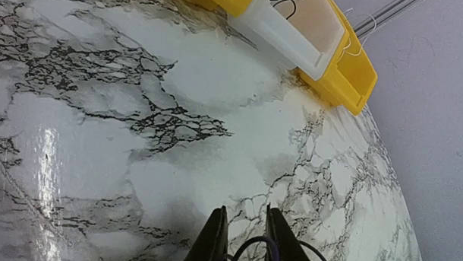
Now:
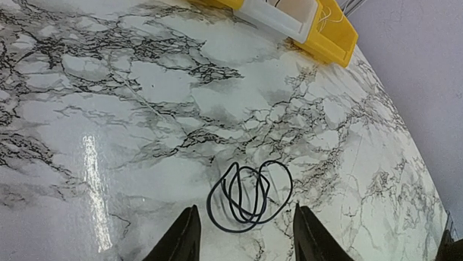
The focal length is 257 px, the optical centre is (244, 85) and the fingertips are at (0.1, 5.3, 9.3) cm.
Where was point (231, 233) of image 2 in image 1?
out of view
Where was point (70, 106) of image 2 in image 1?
out of view
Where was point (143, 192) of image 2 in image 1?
out of view
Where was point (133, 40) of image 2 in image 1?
[33, 46]
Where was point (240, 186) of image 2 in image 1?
out of view
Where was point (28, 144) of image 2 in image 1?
out of view
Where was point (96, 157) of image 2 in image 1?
out of view
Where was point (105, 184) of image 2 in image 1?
out of view
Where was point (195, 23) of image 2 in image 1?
[164, 27]
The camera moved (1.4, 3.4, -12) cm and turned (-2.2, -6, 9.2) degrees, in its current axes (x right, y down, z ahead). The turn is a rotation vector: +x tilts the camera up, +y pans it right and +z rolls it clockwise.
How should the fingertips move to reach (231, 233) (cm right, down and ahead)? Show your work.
In image 1: out of view, so can't triangulate
Depth by eye ≈ 16.5 cm
Right of the camera ≈ -0.9 cm
Down from the camera ≈ 10.7 cm
From the fingertips = (right, down, depth) - fingertips = (-0.9, 10.7, 16.5) - (0.1, 5.3, 9.3) = (-1.0, 5.4, 7.2) cm
Between the fingers? no
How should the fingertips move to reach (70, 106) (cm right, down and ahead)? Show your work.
In image 1: out of view, so can't triangulate
Depth by eye ≈ 14.7 cm
Right of the camera ≈ -11.9 cm
Down from the camera ≈ 1.4 cm
From the fingertips = (right, down, depth) - fingertips = (-11.9, 1.4, 14.7) - (0.1, 5.3, 9.3) = (-12.0, -3.9, 5.4) cm
Between the fingers? no
